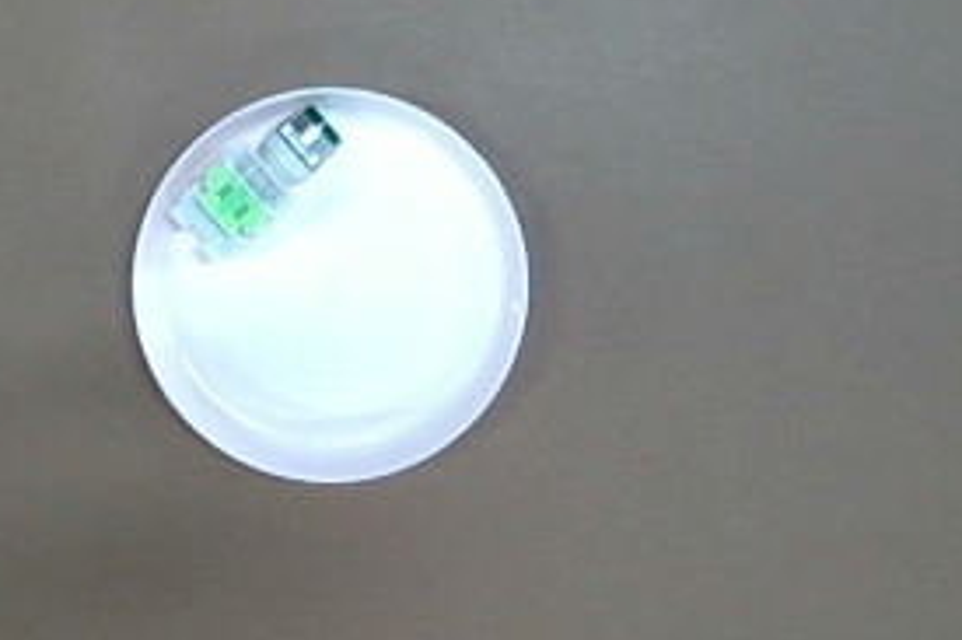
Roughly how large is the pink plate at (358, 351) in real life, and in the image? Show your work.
True size ≈ 18.7 cm
Edge pixels: (131, 286), (529, 286)
Size in pixels = 529 - 131 = 398 px
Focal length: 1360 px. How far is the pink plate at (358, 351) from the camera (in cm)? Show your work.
Depth = focal length * true size / size in pixels = 1360 * 18.7 / 398 = 63.9 cm
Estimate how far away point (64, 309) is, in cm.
65.2
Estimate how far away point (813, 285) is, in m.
0.644
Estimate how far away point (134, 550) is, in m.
0.661
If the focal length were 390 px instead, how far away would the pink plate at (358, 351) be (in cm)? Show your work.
Depth = focal length * true size / size in pixels = 390 * 18.7 / 398 = 18.3 cm
